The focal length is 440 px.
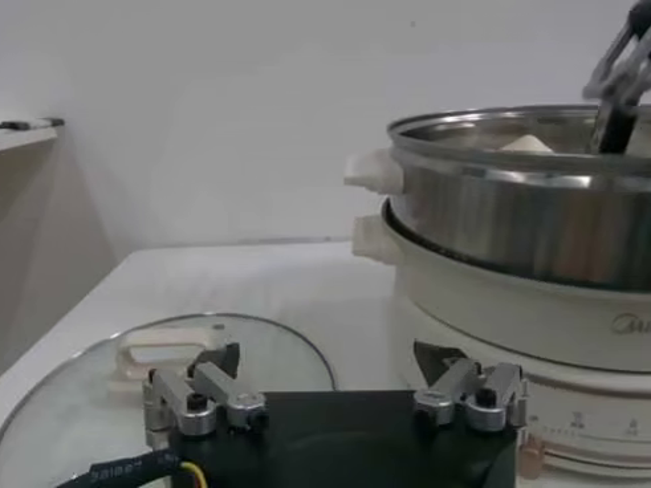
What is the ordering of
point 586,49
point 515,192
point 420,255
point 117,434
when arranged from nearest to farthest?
point 515,192 < point 420,255 < point 117,434 < point 586,49

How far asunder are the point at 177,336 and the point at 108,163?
468 millimetres

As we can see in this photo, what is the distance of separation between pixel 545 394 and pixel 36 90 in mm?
791

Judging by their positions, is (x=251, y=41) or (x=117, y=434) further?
(x=251, y=41)

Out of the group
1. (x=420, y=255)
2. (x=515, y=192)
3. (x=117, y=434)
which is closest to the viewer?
(x=515, y=192)

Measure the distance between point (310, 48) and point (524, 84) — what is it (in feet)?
1.042

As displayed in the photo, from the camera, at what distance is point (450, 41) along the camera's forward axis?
0.643m

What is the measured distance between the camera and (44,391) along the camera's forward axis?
402 millimetres

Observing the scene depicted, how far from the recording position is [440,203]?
294mm

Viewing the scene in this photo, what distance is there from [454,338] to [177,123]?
55.9 cm

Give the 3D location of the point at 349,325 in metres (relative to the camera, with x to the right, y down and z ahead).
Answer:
(0.026, 0.092, 0.498)

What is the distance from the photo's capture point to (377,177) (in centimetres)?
33.7

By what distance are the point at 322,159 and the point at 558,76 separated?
1.190ft

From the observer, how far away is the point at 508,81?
0.659 meters

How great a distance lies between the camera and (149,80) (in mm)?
664

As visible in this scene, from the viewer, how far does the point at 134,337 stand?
365 millimetres

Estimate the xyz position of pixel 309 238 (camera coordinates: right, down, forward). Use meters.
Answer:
(-0.028, -0.010, 0.746)

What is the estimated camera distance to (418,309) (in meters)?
0.349

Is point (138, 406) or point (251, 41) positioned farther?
point (251, 41)

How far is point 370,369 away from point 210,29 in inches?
20.95

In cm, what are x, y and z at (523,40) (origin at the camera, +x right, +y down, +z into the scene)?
(28.0, -28.9, 64.0)

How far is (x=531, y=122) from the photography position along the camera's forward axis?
45.7cm
